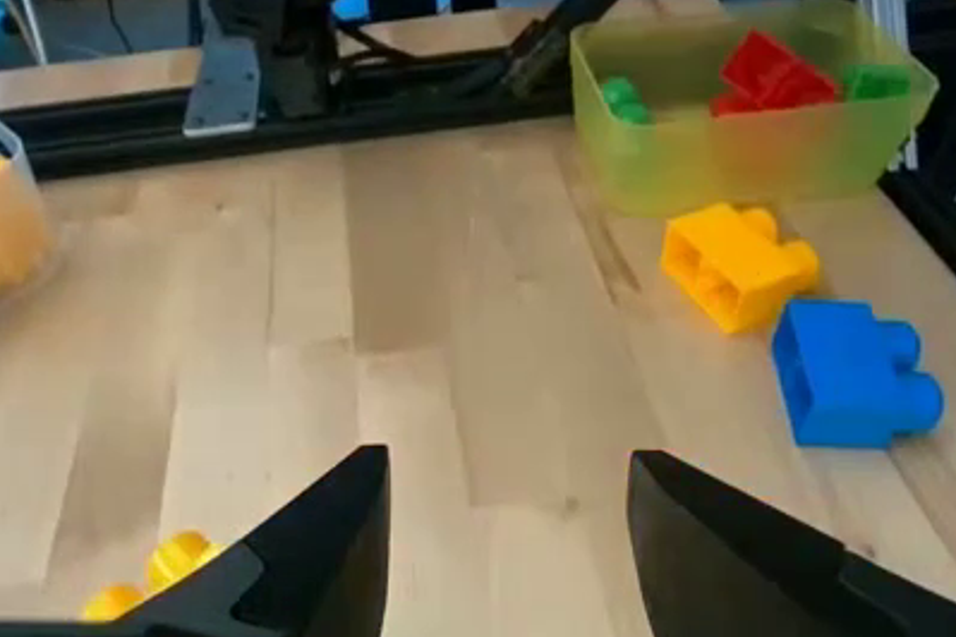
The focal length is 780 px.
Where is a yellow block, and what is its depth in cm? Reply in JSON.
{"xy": [739, 271], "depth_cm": 39.0}
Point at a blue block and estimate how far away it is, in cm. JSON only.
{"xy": [861, 398], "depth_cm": 33.1}
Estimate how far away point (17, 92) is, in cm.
63.5
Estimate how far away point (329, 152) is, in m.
0.542
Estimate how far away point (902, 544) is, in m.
0.317
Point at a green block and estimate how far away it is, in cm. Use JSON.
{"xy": [873, 80], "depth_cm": 44.5}
